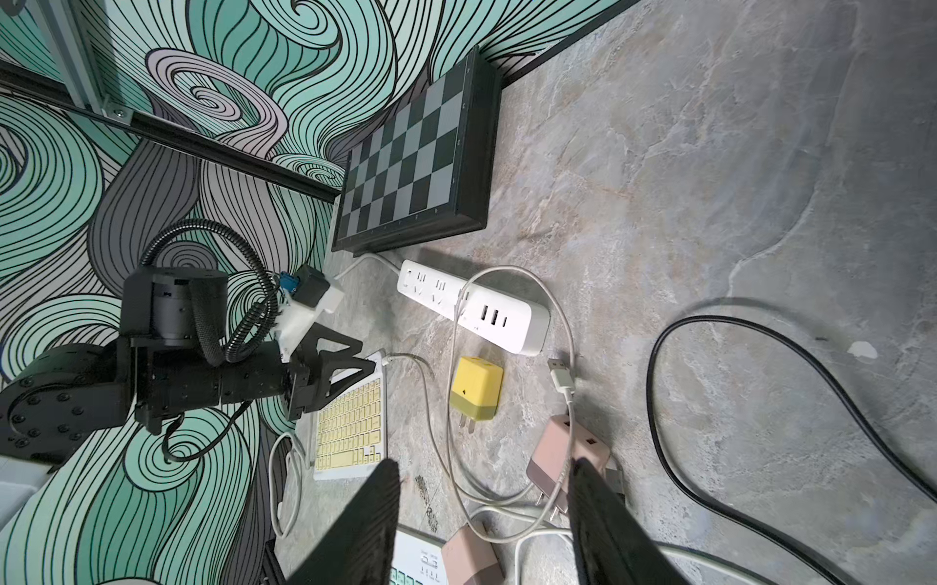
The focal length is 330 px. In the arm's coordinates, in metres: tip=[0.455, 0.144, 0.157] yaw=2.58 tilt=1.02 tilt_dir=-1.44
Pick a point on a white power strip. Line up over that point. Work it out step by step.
White power strip: pixel (509, 320)
Spot straight below the gripper: (664, 428)
Gap right in the picture ≈ -0.101 m
Gap up in the picture ≈ 0.071 m
Picture right, in the arm's axes = (cos(yaw), sin(yaw)) = (cos(2.58), sin(2.58)) = (-0.846, 0.533)
Picture up, in the arm's axes = (-sin(yaw), cos(yaw)) = (-0.533, -0.846)
Move = gap right × picture right + gap up × picture up = -0.101 × (-0.846, 0.533) + 0.071 × (-0.533, -0.846) = (0.048, -0.114) m
Target = tip + move = (0.455, 0.144) + (0.048, -0.114) = (0.503, 0.030) m
Length of the move = √(0.048² + (-0.114)²) = 0.124 m
Lined up before moving (within 0.02 m)? 0.124 ≥ 0.02, so no
